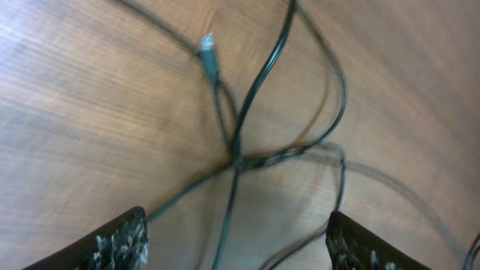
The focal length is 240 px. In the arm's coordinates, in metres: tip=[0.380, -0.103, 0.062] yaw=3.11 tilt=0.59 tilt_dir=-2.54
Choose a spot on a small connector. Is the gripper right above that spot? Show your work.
Small connector: pixel (207, 52)
Spot straight below the gripper: (184, 174)
Gap right in the picture ~ 0.016 m
Gap up in the picture ~ 0.079 m
Picture right, in the arm's axes = (cos(yaw), sin(yaw)) = (cos(3.11), sin(3.11)) = (-1.000, 0.032)
Picture up, in the arm's axes = (-sin(yaw), cos(yaw)) = (-0.032, -1.000)
Move = gap right * picture right + gap up * picture up = 0.016 * (-1.000, 0.032) + 0.079 * (-0.032, -1.000) = (-0.019, -0.078) m
Target = tip + move = (0.380, -0.103) + (-0.019, -0.078) = (0.361, -0.181) m
Length of the move = sqrt((-0.019)**2 + (-0.078)**2) = 0.080 m
Lined up (within 0.02 m)? 0.080 >= 0.02, so no
